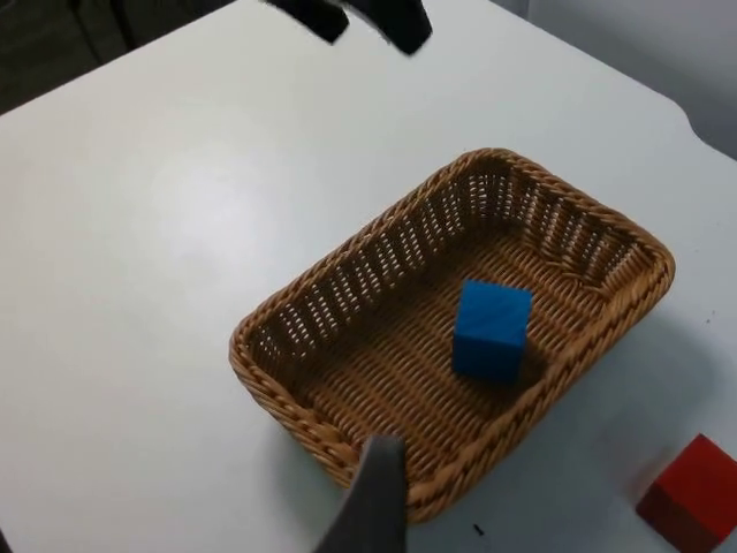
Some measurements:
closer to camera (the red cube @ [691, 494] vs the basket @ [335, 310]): red cube
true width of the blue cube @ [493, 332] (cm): 5
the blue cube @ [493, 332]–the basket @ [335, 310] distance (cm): 13
